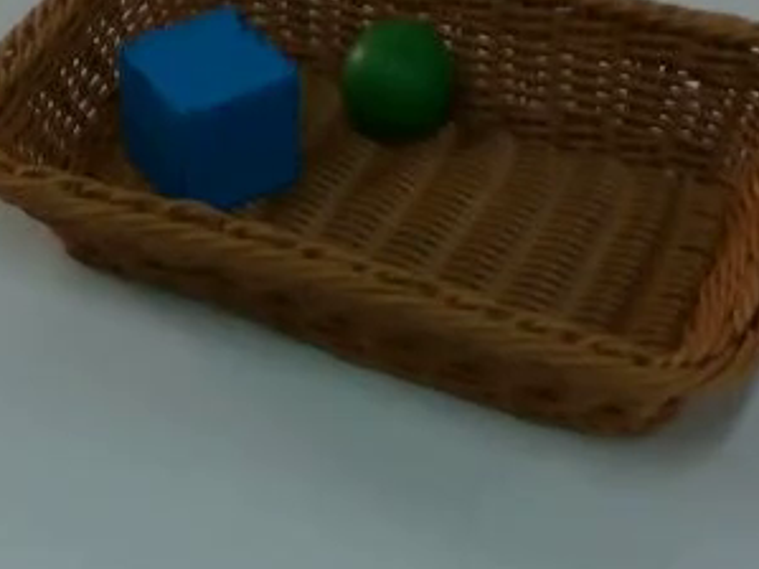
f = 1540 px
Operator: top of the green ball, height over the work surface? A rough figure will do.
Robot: It reaches 51 mm.
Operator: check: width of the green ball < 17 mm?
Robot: no
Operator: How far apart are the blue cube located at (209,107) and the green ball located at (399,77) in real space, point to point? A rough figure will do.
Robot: Approximately 89 mm.
